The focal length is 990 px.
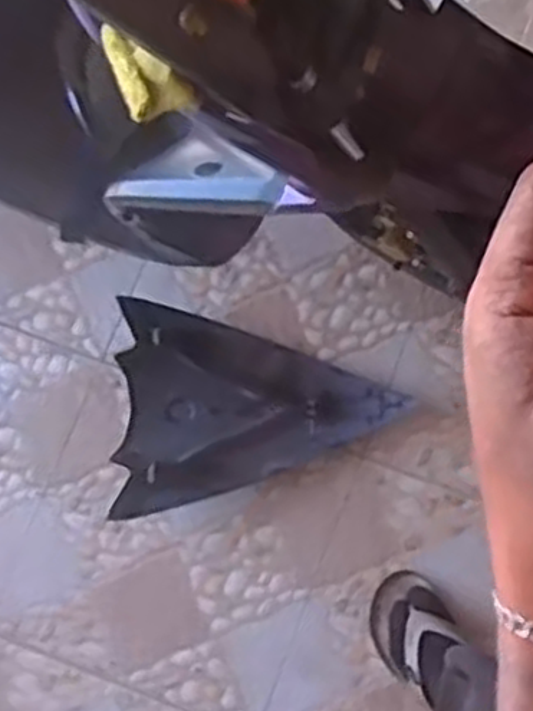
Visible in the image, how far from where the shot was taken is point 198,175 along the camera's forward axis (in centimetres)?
88.7

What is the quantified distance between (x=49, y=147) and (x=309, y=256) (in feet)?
1.290

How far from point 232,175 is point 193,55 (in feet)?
0.635

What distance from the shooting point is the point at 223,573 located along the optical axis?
1.347 meters

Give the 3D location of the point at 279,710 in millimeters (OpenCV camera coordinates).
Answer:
(19, 463, 1290)

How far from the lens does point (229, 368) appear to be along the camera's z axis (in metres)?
1.368

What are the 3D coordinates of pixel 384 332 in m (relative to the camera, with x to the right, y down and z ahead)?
(0.168, -0.032, 1.388)

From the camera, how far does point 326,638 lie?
1.284m

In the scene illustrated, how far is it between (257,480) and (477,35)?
67.9cm

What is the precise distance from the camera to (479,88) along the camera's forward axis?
833 mm

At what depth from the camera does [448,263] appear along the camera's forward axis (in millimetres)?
1082

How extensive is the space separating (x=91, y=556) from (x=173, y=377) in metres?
0.266

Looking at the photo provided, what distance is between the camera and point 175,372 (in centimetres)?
136.6

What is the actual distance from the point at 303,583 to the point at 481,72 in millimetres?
759

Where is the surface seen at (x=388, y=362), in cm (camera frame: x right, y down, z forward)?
(17.3, 1.0, 137.7)

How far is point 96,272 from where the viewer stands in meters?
1.473

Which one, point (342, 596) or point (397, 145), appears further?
point (342, 596)

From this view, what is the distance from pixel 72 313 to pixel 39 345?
6.4 cm

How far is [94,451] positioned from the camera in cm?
141.0
